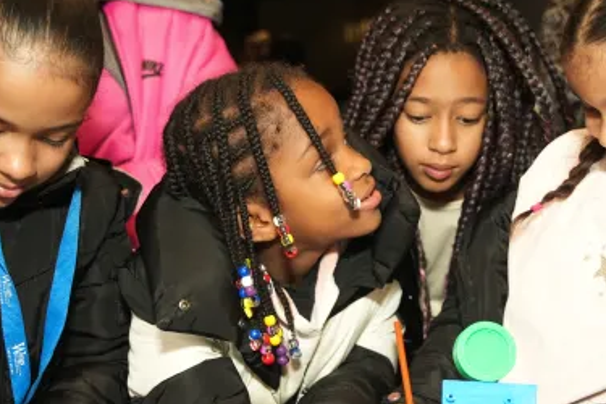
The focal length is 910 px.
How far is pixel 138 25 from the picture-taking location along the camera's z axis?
218 cm

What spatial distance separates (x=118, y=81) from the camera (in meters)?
2.05

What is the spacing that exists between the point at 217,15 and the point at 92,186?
928 mm

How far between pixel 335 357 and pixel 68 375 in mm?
430

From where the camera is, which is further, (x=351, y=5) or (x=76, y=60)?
(x=351, y=5)

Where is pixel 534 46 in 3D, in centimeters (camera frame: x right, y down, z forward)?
(45, -30, 176)

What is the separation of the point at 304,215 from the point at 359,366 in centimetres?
27

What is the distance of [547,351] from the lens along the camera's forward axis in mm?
1388

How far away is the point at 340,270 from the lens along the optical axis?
153cm

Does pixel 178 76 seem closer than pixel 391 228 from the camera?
No

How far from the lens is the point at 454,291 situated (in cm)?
159

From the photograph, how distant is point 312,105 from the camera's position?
4.83 ft

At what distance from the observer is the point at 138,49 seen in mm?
2145

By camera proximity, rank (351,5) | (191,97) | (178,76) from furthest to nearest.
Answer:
(351,5) > (178,76) > (191,97)

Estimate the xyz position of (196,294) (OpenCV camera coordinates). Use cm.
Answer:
(-15, 13, 129)

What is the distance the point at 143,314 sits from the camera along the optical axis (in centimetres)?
137

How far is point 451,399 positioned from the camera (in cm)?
96

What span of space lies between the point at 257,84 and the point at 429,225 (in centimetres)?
50

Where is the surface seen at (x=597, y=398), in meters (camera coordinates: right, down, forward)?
(0.44, 0.30, 1.34)

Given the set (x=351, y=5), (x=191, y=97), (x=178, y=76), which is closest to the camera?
(x=191, y=97)

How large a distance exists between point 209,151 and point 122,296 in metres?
0.28

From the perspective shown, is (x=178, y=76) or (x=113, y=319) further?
(x=178, y=76)

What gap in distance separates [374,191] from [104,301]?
47cm
